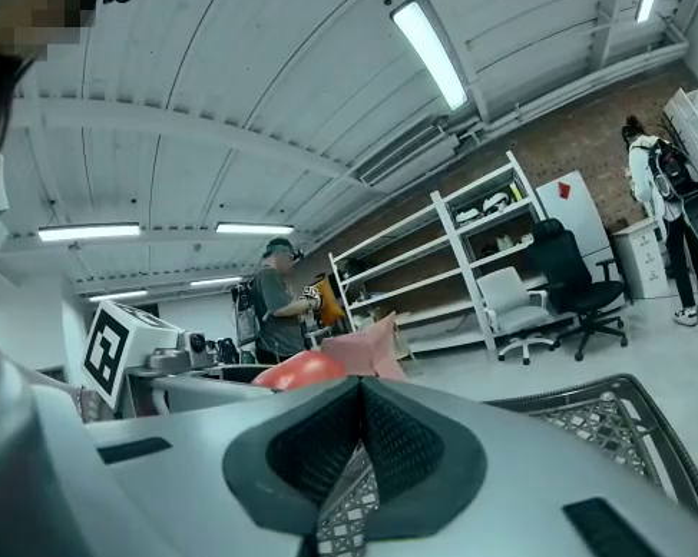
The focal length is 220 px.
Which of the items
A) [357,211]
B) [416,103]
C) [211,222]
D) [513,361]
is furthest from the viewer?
[357,211]

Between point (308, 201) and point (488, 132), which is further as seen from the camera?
point (308, 201)

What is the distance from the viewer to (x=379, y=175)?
2816 millimetres

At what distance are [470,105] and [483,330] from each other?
2.821 metres

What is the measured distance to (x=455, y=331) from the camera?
2.899 m

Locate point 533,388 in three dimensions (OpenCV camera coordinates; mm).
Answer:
(1350, 833, 1190)

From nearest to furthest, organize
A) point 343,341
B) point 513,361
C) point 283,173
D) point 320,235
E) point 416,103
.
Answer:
point 343,341
point 513,361
point 416,103
point 283,173
point 320,235

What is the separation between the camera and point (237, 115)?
1592 mm

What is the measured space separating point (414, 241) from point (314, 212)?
1879 millimetres

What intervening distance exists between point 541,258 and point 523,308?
550 mm

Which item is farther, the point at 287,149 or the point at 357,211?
the point at 357,211

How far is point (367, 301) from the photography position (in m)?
3.331

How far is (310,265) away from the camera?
5064mm

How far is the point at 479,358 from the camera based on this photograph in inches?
82.72

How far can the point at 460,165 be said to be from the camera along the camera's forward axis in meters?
2.731

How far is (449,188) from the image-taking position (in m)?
2.886

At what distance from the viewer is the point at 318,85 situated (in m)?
1.541

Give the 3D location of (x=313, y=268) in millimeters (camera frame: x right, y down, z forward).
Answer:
(-836, -230, 5005)

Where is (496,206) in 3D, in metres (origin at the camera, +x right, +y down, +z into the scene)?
(1.647, -0.798, 2.046)

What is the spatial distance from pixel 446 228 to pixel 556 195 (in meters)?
1.284

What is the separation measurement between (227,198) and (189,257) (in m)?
2.108

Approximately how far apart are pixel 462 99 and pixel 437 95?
0.476 m

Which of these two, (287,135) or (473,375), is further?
(287,135)
